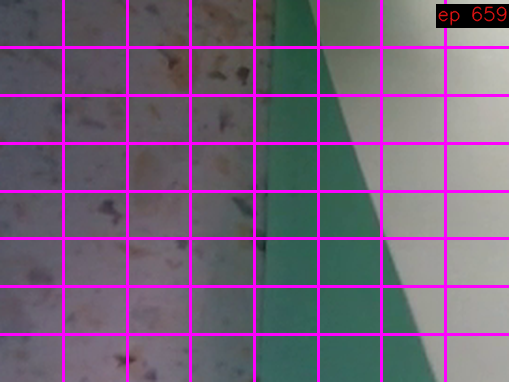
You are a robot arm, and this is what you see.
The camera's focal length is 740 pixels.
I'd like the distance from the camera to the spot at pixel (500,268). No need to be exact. 0.08 m
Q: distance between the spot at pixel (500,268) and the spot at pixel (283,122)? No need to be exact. 0.03 m
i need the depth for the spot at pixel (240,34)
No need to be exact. 0.08 m
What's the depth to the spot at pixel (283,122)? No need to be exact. 0.08 m
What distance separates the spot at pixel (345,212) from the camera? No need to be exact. 0.08 m
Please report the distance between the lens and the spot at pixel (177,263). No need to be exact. 0.07 m
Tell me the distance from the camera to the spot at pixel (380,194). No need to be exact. 0.08 m
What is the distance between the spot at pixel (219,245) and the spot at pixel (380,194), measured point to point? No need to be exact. 0.02 m
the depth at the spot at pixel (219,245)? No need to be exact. 0.07 m
